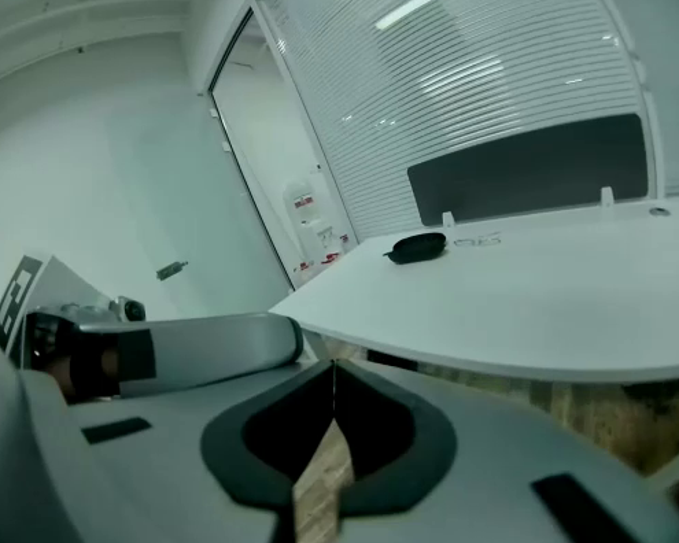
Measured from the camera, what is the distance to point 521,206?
0.496 m

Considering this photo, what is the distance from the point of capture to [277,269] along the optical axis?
1.568 meters

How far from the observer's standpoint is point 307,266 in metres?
1.901

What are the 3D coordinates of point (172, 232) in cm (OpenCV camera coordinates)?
(-105.5, -23.6, 107.3)

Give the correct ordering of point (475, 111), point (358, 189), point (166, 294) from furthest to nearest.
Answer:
point (166, 294)
point (358, 189)
point (475, 111)

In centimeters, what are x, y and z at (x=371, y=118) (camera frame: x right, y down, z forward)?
(12.4, -58.1, 67.0)

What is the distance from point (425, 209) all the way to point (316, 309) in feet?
1.707

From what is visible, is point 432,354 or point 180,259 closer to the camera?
point 432,354

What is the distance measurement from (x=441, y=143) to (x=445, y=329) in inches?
24.52

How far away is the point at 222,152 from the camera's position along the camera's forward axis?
1285mm

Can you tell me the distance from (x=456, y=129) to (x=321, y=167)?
1.956 feet

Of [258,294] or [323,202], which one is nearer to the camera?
[258,294]

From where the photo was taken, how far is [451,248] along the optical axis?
20.52 inches

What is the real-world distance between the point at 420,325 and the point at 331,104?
0.901 m

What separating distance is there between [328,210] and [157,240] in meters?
1.425

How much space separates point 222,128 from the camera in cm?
127.4

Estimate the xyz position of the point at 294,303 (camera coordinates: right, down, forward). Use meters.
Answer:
(-0.131, 0.094, 0.590)

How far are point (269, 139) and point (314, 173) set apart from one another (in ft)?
1.879

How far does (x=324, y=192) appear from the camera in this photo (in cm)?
191.0

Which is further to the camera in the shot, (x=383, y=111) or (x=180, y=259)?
(x=180, y=259)

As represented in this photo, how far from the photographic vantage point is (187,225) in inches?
44.75

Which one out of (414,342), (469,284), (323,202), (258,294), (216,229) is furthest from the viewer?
(323,202)

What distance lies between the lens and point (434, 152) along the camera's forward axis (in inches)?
24.23
